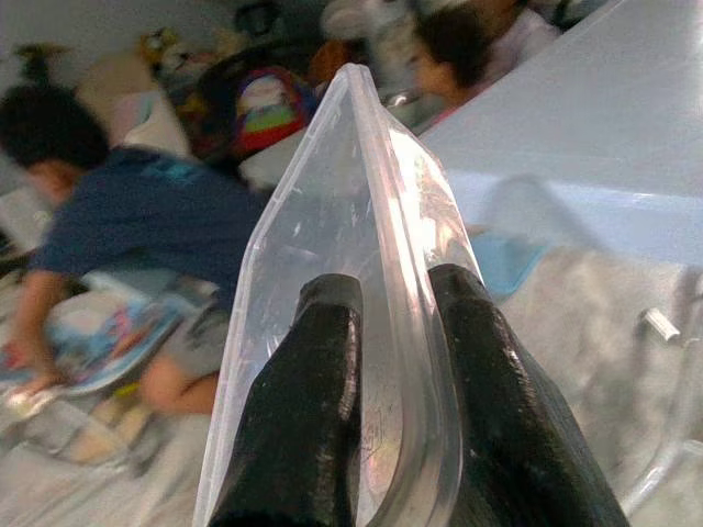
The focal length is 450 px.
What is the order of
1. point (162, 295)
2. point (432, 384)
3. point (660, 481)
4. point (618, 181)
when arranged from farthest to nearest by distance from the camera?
point (162, 295) → point (660, 481) → point (618, 181) → point (432, 384)

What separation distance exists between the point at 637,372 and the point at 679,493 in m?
0.24

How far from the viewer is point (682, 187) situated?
0.698 ft

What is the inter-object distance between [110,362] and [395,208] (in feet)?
3.63

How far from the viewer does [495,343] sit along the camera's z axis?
6.5 cm

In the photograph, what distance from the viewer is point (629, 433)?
2.706 ft

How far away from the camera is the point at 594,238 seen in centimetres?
24.4

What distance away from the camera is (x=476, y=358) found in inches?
2.53

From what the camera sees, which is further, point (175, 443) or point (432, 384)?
point (175, 443)

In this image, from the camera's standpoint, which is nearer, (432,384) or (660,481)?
(432,384)

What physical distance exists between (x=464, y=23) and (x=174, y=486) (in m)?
1.22

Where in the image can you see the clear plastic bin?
(337, 209)

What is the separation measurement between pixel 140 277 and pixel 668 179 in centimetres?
88.0

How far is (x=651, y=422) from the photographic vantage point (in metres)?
0.83

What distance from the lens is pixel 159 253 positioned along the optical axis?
2.807ft

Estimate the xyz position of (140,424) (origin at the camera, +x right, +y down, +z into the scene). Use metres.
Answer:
(-0.545, 0.425, 1.134)

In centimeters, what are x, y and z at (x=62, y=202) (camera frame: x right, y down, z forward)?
(-56.8, -10.8, 86.4)

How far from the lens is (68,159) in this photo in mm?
875
